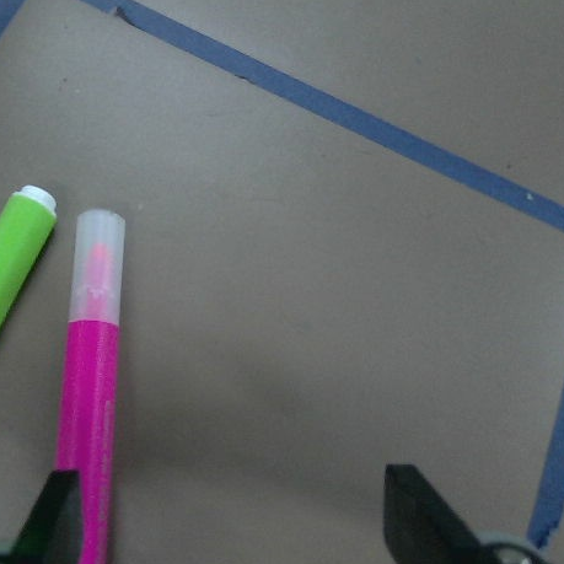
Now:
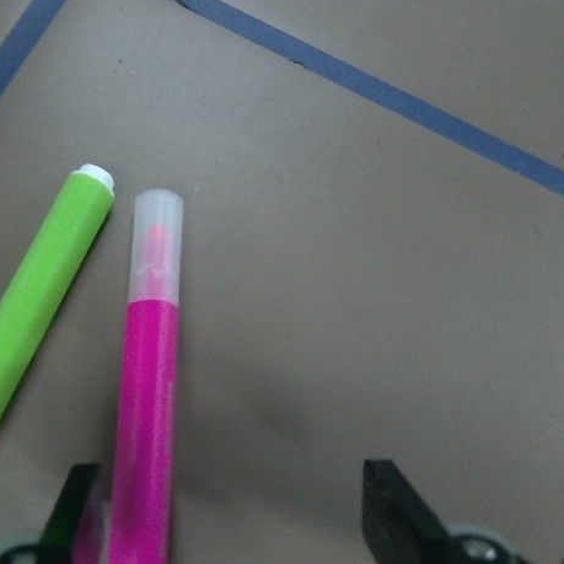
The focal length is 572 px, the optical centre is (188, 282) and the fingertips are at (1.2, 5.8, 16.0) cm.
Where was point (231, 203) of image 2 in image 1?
[175, 220]
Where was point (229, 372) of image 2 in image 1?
[170, 387]
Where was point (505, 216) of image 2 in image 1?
[451, 227]
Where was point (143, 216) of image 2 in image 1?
[84, 237]
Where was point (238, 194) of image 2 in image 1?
[183, 211]
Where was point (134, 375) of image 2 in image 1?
[73, 394]
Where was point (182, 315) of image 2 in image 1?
[124, 331]
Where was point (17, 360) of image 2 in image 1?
out of view
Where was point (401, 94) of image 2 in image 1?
[347, 107]
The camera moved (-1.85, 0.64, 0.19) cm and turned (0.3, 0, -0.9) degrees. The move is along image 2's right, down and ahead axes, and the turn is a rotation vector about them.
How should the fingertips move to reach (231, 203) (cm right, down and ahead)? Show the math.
Same point in image 1: (175, 220)
Lens distortion: small
With the camera's turn undone = (175, 220) rotated by (-0.3, 0, 0.9) degrees = (176, 223)
Disparity in x = 176 − 231 = -55 px
Pixels from centre = 176 − 188 = -12 px
Depth = (focal length × move right − pixels from centre × move ahead) / disparity = (572 × (-1.85) − (-12) × 0.19) / (-55) = (-1058.2 − (-2.28)) / (-55) = -1055.92 / (-55) = 19.2 cm
Right of the camera = (x − centre x) × depth / focal length = (231 − 188) × 19.2 / 572 = 1.4 cm
Down from the camera = (y − centre y) × depth / focal length = (203 − 282) × 19.2 / 572 = -2.7 cm
Offset = (right, down, depth) − fingertips = (1.4, -2.7, 19.2) − (1.2, 5.8, 16.0) = (0.2, -8.5, 3.2) cm
Would the fingertips close on that exact spot? no
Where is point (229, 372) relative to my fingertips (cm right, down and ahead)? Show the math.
Same point in image 1: (170, 387)
Lens distortion: small
With the camera's turn undone = (170, 387) rotated by (-0.3, 0, 0.9) degrees = (168, 390)
Disparity in x = 168 − 229 = -61 px
Pixels from centre = 168 − 188 = -20 px
Depth = (focal length × move right − pixels from centre × move ahead) / disparity = (572 × (-1.85) − (-20) × 0.19) / (-61) = (-1058.2 − (-3.8)) / (-61) = -1054.4 / (-61) = 17.3 cm
Right of the camera = (x − centre x) × depth / focal length = (229 − 188) × 17.3 / 572 = 1.2 cm
Down from the camera = (y − centre y) × depth / focal length = (372 − 282) × 17.3 / 572 = 2.7 cm
Offset = (right, down, depth) − fingertips = (1.2, 2.7, 17.3) − (1.2, 5.8, 16.0) = (0.0, -3.1, 1.3) cm
Would the fingertips close on that exact spot? no
